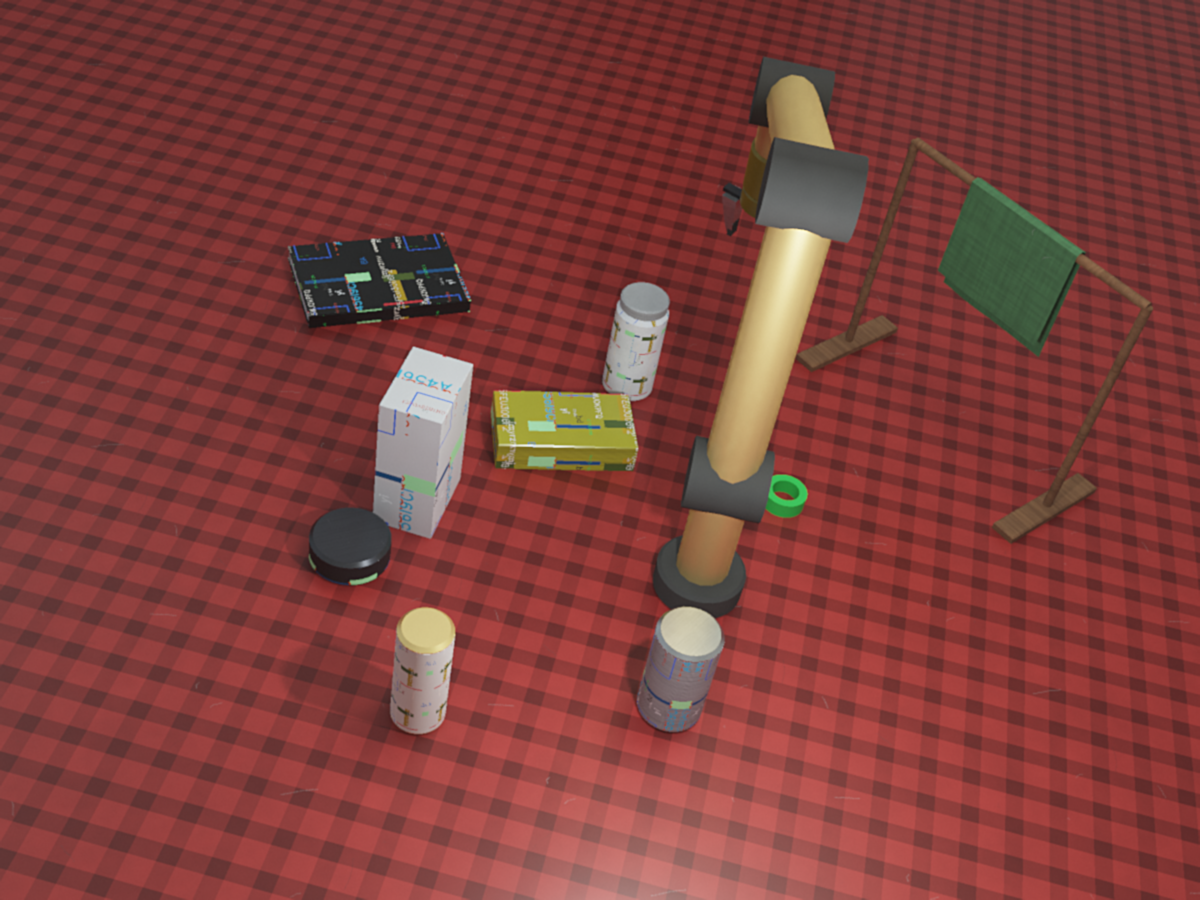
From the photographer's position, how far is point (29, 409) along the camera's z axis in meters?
1.673

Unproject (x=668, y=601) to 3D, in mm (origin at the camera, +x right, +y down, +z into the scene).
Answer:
(72, 160, 1593)

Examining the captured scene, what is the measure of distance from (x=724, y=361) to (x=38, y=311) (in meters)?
0.834

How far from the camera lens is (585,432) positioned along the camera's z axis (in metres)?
1.719

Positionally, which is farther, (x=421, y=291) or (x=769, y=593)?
(x=421, y=291)

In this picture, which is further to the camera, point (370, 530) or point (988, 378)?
point (988, 378)

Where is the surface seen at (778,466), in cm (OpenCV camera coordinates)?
(21.1, 2.0, 178.1)

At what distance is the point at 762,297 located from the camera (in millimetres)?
1331

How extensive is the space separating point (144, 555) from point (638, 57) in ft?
4.094

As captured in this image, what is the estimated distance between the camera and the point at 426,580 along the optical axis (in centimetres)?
158.1

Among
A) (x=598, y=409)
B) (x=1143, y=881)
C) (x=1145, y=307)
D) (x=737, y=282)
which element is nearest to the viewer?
(x=1143, y=881)

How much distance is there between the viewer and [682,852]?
139.5cm

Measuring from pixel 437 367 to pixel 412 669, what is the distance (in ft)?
1.121

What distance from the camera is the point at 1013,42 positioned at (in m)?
2.628

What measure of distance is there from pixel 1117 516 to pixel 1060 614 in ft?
0.643

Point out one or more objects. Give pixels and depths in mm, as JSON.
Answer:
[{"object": "box", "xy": [563, 431], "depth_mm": 1715}]

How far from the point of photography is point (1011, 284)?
169.4 centimetres

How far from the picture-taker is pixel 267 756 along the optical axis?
1404 mm
